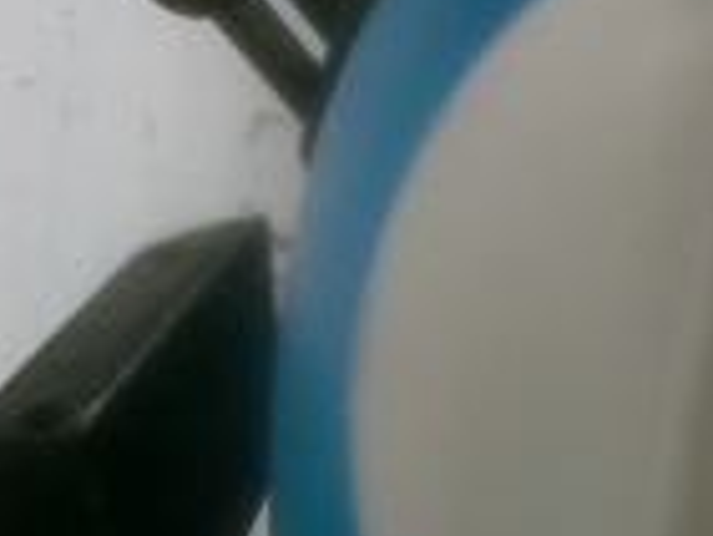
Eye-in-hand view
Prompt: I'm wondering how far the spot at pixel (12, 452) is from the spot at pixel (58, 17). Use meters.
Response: 0.275 m.

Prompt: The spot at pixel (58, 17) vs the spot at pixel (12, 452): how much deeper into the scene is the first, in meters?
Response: 0.255 m.

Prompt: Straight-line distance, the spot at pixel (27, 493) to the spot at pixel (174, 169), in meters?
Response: 0.248 m.

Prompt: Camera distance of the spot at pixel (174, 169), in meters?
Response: 0.319 m.

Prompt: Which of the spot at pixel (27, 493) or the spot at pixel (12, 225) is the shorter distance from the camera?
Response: The spot at pixel (27, 493).

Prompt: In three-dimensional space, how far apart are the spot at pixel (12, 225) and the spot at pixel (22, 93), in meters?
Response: 0.038 m.

